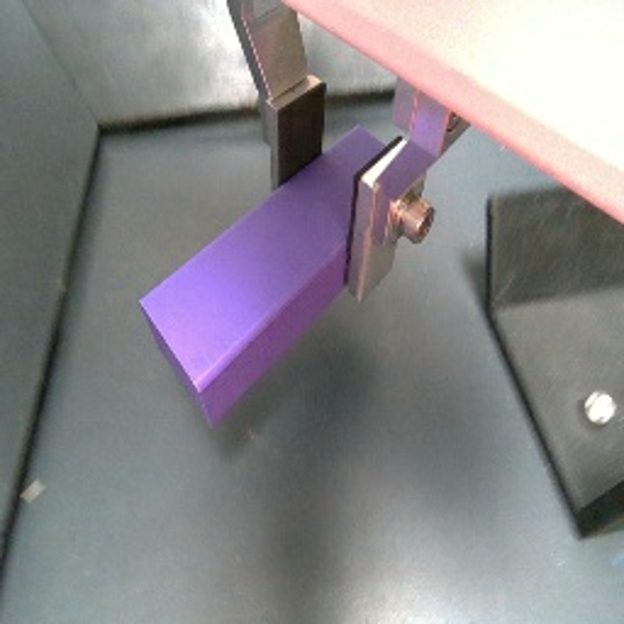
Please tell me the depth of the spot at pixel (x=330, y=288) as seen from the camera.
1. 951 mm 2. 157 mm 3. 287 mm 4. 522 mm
2.
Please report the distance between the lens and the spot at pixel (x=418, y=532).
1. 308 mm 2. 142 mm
2.
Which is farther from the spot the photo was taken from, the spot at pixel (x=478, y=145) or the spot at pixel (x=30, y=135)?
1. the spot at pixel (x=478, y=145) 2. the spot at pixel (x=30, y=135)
1.
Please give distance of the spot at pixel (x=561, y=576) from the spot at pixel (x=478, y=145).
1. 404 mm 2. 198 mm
2.
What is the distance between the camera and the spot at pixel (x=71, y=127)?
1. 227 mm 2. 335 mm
1.
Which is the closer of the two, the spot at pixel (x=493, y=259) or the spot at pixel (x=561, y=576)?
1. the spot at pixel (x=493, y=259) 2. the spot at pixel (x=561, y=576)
2.
